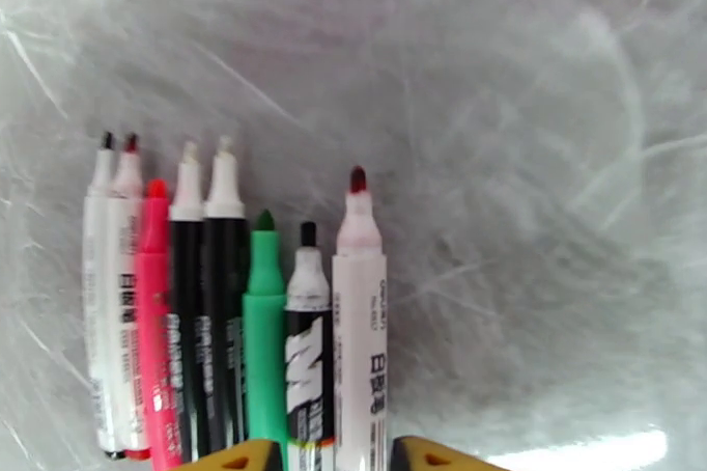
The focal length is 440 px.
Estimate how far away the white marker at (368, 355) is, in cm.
12.7
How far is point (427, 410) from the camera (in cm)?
12.9
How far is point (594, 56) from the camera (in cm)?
11.1
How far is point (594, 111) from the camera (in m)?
0.11
